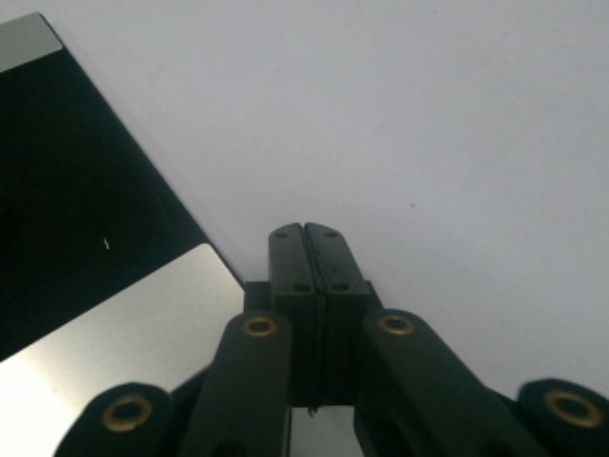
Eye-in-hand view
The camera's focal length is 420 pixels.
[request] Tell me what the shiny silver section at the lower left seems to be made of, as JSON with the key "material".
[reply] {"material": "metal"}
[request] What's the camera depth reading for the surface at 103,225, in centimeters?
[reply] Its depth is about 11.7cm.
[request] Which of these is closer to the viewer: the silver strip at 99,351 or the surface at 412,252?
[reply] The closer one is the silver strip at 99,351.
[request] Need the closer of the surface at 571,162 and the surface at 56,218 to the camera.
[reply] The closer one is the surface at 56,218.
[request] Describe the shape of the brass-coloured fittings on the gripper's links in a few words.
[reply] Round, like rings
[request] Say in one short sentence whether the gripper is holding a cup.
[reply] No, the gripper isn't holding a cup.
